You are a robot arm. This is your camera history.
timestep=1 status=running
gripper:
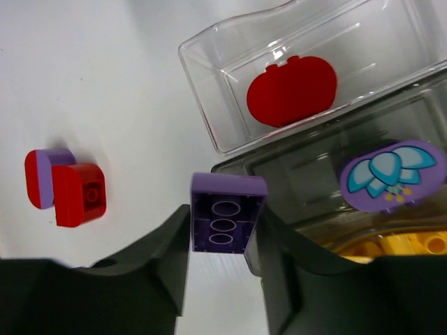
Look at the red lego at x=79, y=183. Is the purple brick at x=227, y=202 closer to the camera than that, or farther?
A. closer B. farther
A. closer
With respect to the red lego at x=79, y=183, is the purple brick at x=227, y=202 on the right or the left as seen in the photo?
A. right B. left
A. right
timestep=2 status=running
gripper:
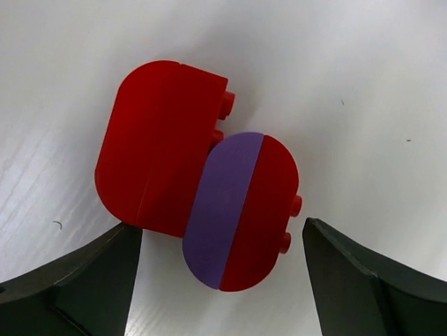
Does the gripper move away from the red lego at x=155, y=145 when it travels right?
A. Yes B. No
A. Yes
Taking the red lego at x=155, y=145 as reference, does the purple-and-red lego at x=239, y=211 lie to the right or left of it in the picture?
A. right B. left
A. right
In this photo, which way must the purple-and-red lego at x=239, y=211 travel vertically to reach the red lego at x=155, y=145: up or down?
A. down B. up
B. up
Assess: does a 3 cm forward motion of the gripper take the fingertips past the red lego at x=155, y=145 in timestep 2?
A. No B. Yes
B. Yes
